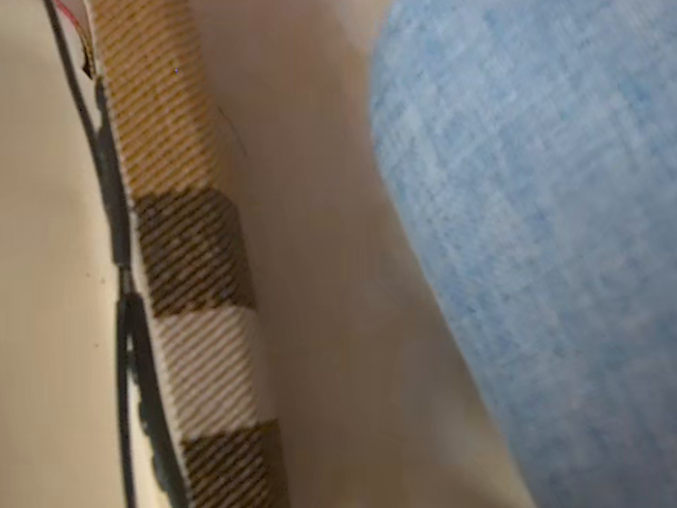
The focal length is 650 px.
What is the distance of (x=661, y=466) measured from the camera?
2.77 inches

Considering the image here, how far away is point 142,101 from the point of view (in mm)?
100

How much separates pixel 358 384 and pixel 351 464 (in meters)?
0.015

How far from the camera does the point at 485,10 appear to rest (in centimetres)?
8.6

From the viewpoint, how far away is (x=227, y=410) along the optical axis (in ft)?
0.297

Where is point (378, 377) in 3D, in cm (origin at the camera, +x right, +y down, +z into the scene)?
(0.8, 2.3, 12.6)

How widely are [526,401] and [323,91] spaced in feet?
0.257

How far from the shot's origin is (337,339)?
131 millimetres

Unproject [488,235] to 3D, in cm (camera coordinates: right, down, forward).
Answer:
(1.9, -0.2, 8.3)

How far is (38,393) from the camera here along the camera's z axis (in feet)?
0.470

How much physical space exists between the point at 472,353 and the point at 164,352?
0.043m

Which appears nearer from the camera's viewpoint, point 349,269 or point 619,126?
point 619,126

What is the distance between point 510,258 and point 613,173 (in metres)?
0.015

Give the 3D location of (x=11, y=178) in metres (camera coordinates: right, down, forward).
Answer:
(-0.074, -0.015, 0.152)

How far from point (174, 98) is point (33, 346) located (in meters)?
0.075

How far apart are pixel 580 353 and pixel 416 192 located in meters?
0.029

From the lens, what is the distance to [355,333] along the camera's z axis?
0.424 feet

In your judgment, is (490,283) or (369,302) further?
(369,302)

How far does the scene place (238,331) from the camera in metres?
0.094

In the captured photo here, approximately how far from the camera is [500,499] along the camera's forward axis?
0.369 feet

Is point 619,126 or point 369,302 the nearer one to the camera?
point 619,126
